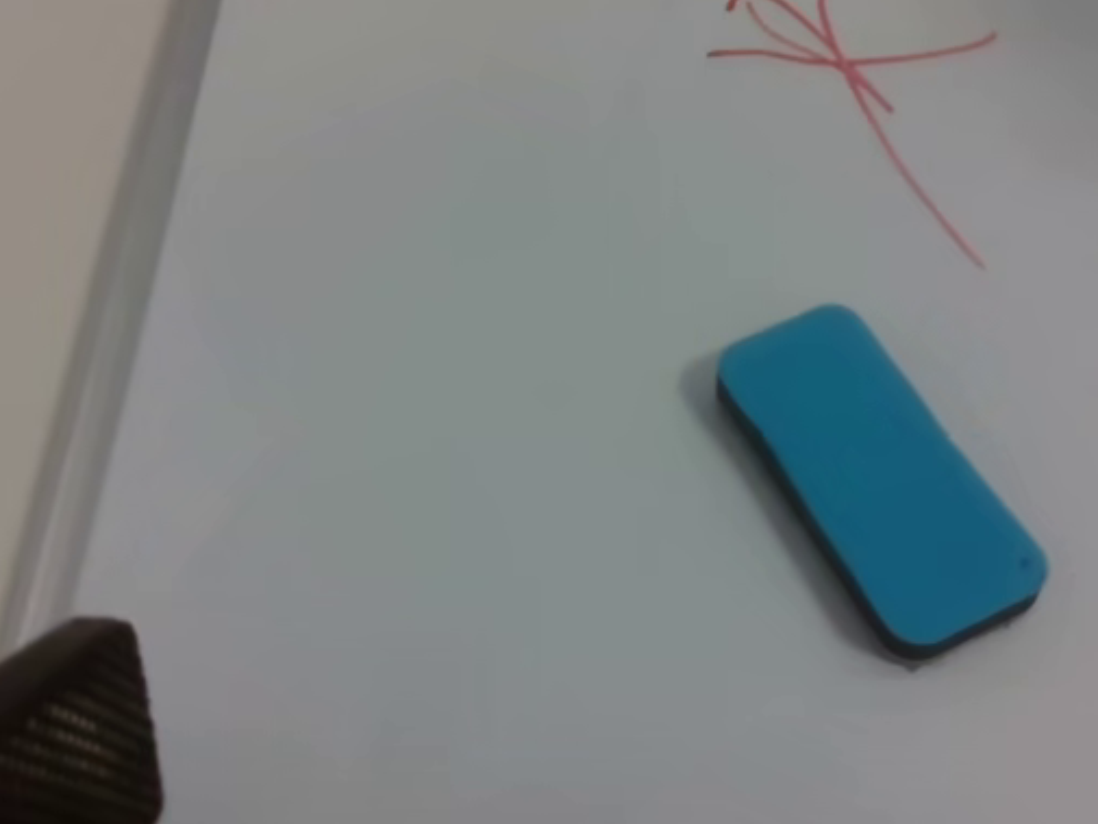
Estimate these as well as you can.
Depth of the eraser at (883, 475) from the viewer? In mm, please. Estimated at 370 mm.
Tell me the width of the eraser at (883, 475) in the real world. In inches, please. About 1.9 in, judging by the image.
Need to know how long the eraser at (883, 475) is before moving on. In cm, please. My estimate is 10.4 cm.
